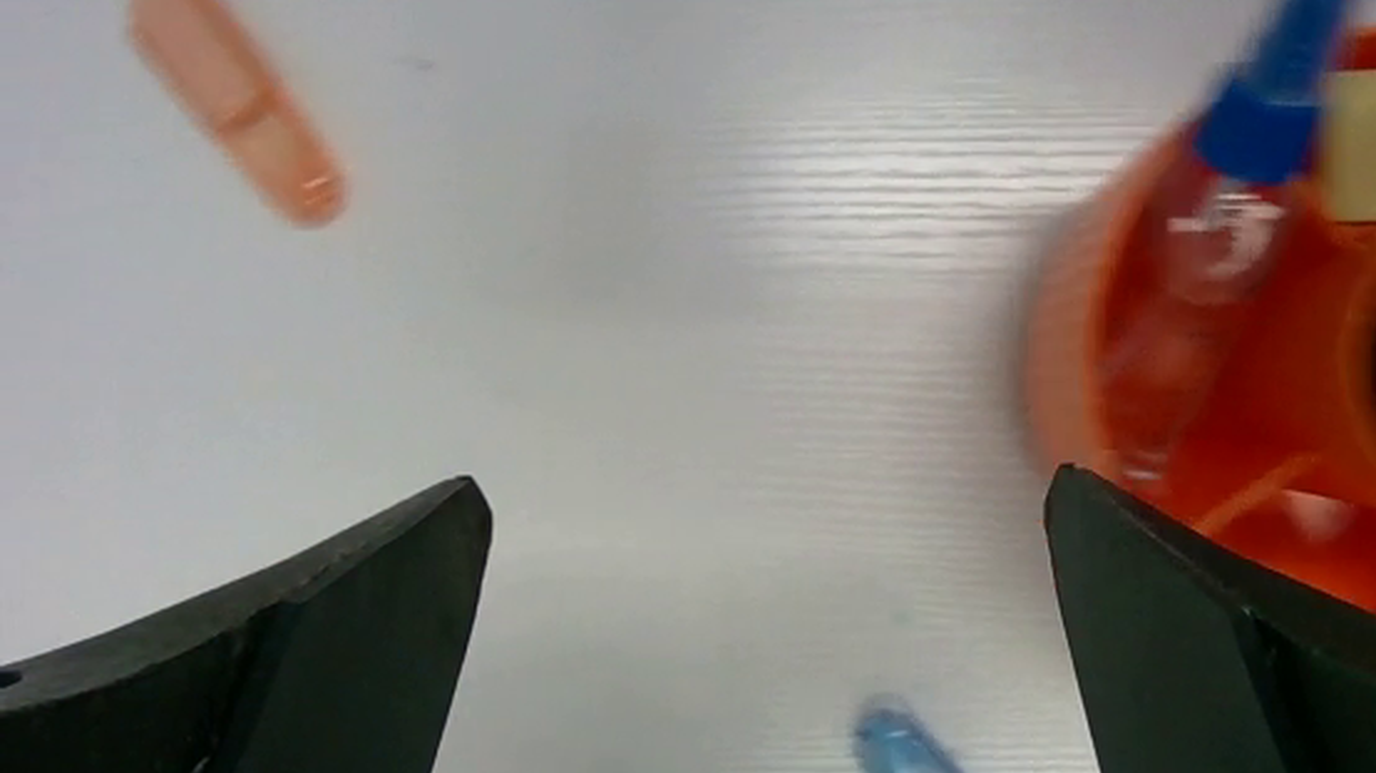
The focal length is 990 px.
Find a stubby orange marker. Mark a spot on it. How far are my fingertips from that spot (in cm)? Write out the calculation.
Where the fingertips would meet: at (765, 495), depth ~ 14.9 cm
Stubby orange marker: at (190, 38), depth ~ 30.0 cm
Ahead = object depth - fingertip depth = 30.0 - 14.9 = 15.1 cm
Right of the fingertips ~ -18.3 cm
Down from the fingertips ~ -12.1 cm
Straight-line distance = sqrt(ahead**2 + right**2 + down**2) = sqrt(15.1**2 + (-18.3)**2 + (-12.1)**2) = 26.6 cm
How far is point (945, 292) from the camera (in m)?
0.298
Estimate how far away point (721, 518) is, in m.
0.300
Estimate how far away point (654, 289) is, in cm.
30.1
